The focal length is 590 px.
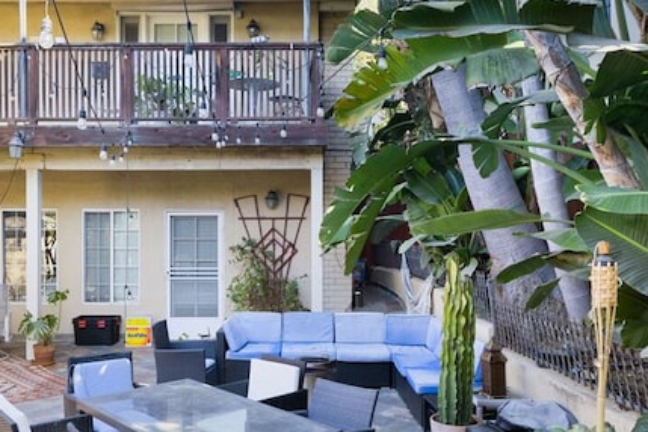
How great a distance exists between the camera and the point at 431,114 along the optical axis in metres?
7.86

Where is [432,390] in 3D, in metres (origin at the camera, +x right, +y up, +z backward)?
(1.12, -1.79, -6.19)

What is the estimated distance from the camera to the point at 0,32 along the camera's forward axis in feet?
35.0

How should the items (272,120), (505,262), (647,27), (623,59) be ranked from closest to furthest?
(623,59) → (647,27) → (505,262) → (272,120)

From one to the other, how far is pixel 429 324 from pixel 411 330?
11.3 inches

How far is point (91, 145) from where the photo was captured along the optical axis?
906cm

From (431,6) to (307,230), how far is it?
8111mm

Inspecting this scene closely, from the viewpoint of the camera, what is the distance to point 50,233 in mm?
10967

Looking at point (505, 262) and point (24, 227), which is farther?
point (24, 227)

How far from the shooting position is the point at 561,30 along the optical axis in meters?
2.82

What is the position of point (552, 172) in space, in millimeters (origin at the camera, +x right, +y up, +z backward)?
(2032, 387, -5336)

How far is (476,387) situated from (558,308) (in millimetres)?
1287

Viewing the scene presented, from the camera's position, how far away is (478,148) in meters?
5.37

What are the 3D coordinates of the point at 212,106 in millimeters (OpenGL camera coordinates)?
(-1721, 1686, -9012)

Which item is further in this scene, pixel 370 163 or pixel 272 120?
pixel 272 120

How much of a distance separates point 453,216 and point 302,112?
6117mm

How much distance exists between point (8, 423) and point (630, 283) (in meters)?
3.52

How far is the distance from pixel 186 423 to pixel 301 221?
708 centimetres

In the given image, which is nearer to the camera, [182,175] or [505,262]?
[505,262]

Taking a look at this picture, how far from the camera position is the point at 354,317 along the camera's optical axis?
8276 millimetres

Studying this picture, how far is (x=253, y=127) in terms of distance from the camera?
919 centimetres

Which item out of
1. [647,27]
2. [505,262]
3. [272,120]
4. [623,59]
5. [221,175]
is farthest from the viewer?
[221,175]

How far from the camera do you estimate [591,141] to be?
3190 mm
